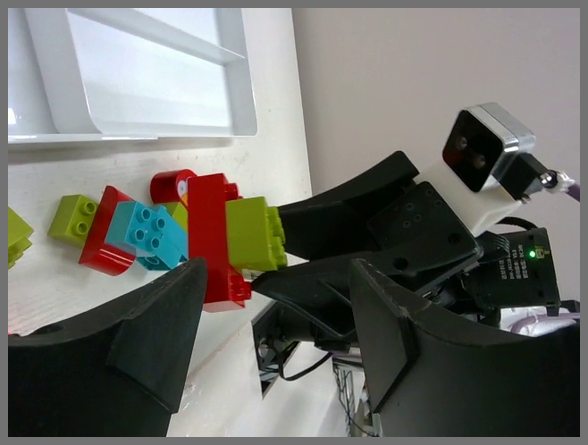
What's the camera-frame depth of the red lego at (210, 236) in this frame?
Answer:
16.7 centimetres.
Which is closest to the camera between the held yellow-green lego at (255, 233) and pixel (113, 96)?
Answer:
The held yellow-green lego at (255, 233).
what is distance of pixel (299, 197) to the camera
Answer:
71.3 centimetres.
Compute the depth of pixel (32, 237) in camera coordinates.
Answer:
23.3 centimetres.
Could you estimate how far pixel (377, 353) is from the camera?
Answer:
10.5 centimetres.
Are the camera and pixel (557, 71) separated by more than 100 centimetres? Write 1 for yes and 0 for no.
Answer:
0
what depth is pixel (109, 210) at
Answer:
25.4 centimetres.
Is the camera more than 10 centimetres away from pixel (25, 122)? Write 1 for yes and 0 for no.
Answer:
1
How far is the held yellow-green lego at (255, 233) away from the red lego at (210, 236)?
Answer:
2.2 centimetres.
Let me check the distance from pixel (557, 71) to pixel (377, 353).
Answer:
75.5 centimetres.
